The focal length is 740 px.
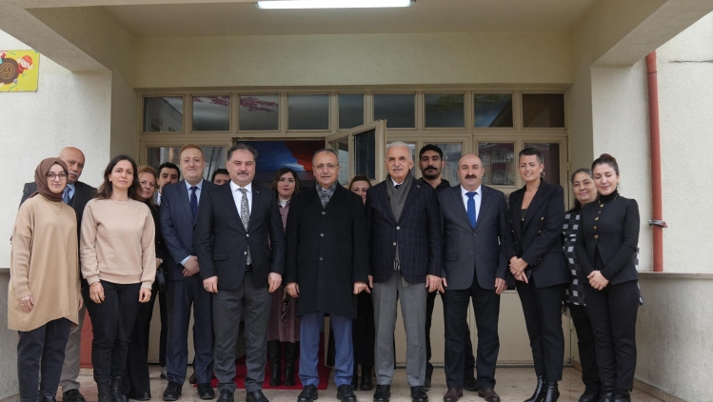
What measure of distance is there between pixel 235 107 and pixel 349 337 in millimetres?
2805

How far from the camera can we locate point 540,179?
4.69 m

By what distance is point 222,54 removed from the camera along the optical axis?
6.55 metres

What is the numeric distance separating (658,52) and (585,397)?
9.50 ft

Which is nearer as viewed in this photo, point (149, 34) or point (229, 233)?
point (229, 233)

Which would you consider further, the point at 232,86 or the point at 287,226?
the point at 232,86

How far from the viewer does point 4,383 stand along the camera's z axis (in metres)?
4.66

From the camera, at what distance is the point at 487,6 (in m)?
5.83

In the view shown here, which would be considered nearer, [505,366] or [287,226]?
[287,226]

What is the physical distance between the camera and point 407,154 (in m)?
4.77

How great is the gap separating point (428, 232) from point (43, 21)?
2811 mm

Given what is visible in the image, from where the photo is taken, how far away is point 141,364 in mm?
4810

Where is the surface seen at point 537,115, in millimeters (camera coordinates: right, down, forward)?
(1626, -769, 6673)

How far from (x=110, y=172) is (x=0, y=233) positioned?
2267 mm

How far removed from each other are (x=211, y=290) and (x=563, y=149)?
3.56 metres

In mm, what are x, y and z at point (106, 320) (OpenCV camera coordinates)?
(-1449, 689, 4295)

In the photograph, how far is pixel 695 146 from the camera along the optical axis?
594 cm

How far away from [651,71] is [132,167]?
4.05 metres

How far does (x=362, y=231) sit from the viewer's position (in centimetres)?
472

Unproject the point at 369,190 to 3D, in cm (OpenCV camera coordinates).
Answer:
(9, -7, 487)

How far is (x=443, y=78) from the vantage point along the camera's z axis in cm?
648
